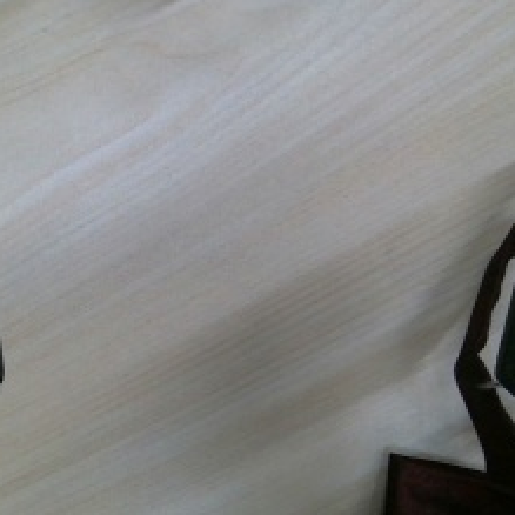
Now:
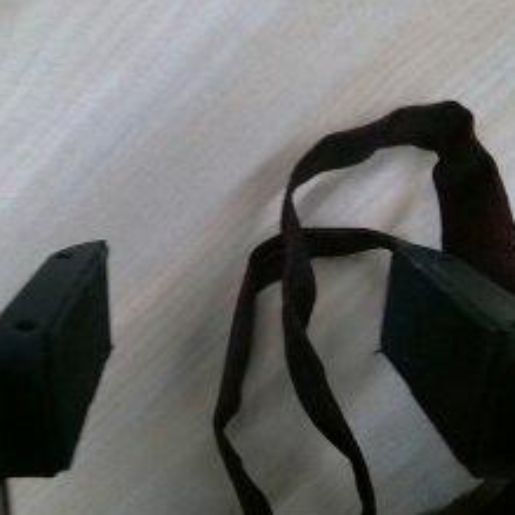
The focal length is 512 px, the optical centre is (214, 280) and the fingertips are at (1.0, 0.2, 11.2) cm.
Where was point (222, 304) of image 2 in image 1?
[468, 265]
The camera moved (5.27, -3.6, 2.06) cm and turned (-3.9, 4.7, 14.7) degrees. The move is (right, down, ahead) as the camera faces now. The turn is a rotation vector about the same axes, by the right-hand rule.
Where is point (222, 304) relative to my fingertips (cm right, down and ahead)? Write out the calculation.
Match in image 1: (468, 265)
Lens distortion: small
Without the rotation = (468, 265) rotated by (3.9, -4.7, -14.7) degrees = (404, 174)
Disparity in x = 404 - 222 = 182 px
Pixels from centre = 404 - 214 = 190 px
Depth = (focal length * move right - pixels from centre * move ahead) / disparity = (512 * 5.27 - 190 * 2.06) / 182 = (2698.24 - 391.4) / 182 = 2306.84 / 182 = 12.7 cm
Right of the camera = (x - centre x) * depth / focal length = (222 - 214) * 12.7 / 512 = 0.2 cm
Down from the camera = (y - centre y) * depth / focal length = (304 - 280) * 12.7 / 512 = 0.6 cm
Offset = (right, down, depth) - fingertips = (0.2, 0.6, 12.7) - (1.0, 0.2, 11.2) = (-0.8, 0.4, 1.5) cm
Is that point where the fingertips would close? maybe
